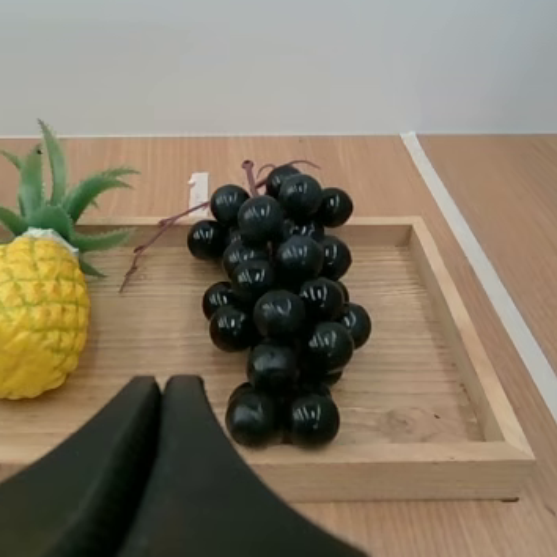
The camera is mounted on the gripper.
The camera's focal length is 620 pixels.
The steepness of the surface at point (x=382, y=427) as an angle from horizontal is 0 deg.
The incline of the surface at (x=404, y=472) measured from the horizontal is 85 deg.
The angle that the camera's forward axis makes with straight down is 51 deg.
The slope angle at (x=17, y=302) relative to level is 26 deg.
